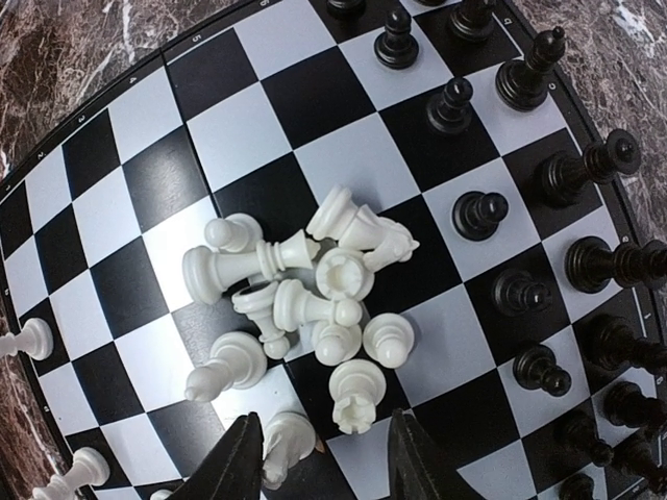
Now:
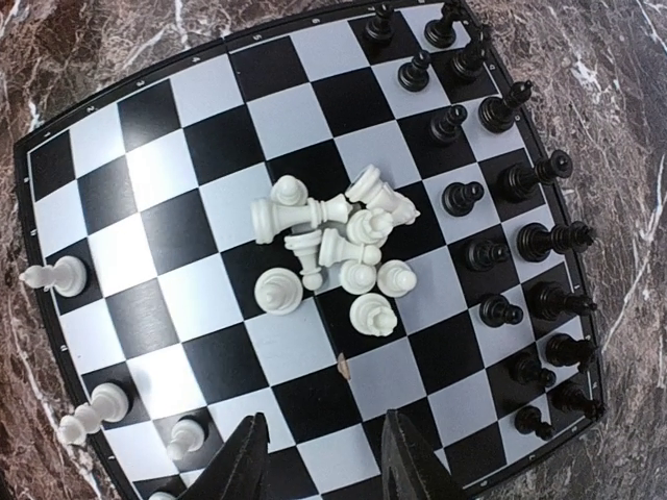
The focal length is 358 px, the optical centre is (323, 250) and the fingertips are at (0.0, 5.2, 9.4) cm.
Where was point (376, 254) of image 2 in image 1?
[354, 312]
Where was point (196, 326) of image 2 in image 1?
[158, 396]
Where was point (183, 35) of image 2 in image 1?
[131, 53]
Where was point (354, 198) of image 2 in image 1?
[318, 234]
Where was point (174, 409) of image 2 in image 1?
[152, 479]
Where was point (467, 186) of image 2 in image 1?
[483, 201]
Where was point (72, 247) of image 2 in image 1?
[37, 308]
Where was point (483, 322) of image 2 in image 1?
[517, 383]
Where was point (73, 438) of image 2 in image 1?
out of view
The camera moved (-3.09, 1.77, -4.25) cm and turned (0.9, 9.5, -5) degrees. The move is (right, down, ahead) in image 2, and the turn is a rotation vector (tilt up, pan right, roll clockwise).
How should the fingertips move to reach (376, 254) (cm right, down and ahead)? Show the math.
In image 1: (354, 312)
Lens distortion: small
With the camera's turn undone = (354, 312) rotated by (-0.9, -9.5, 5) degrees = (289, 318)
Parallax in x = 289 - 376 = -87 px
Pixels from centre = 289 - 323 = -34 px
Depth = (focal length · move right - pixels from centre · move ahead) / parallax = (358 · (-3.09) - (-34) · (-4.25)) / (-87) = (-1106.22 - 144.5) / (-87) = -1250.72 / (-87) = 14.4 cm
Right of the camera = (x - centre x) · depth / focal length = (376 - 323) · 14.4 / 358 = 2.1 cm
Down from the camera = (y - centre y) · depth / focal length = (254 - 250) · 14.4 / 358 = 0.2 cm
Offset = (right, down, depth) - fingertips = (2.1, 0.2, 14.4) - (0.0, 5.2, 9.4) = (2.1, -5.0, 5.0) cm
Between the fingers? no
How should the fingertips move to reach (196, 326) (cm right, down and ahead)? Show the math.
In image 1: (158, 396)
Lens distortion: too large to triangulate
Estimated depth ≈ 14.9 cm
Right of the camera ≈ -5.6 cm
Down from the camera ≈ 3.4 cm
Offset = (right, down, depth) - fingertips = (-5.6, 3.4, 14.9) - (0.0, 5.2, 9.4) = (-5.6, -1.8, 5.5) cm
Between the fingers? no
